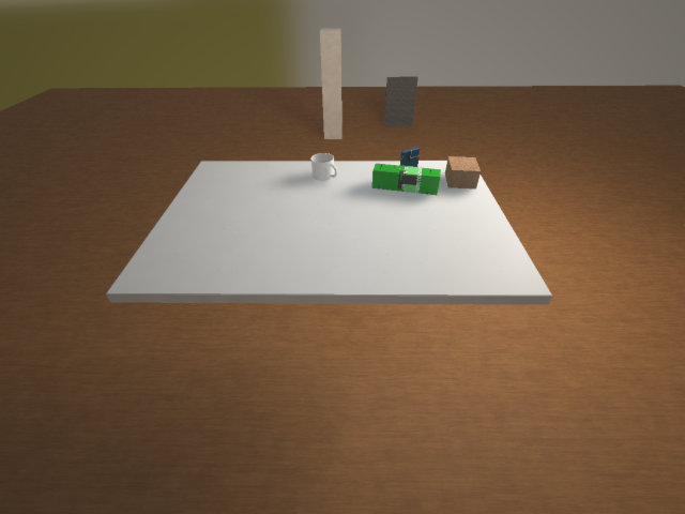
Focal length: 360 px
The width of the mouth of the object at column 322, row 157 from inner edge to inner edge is 72 mm.
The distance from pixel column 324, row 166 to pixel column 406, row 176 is 259 mm.
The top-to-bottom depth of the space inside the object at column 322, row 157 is 58 mm.
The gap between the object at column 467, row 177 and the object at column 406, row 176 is 32 mm.
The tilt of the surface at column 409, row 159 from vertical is 0 degrees.
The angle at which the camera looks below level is 40 degrees.
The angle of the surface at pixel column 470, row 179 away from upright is 0 degrees.
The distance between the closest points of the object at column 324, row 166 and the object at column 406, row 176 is 115 mm.
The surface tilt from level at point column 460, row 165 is 1 degree.
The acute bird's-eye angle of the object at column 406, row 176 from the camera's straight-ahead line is 76 degrees.
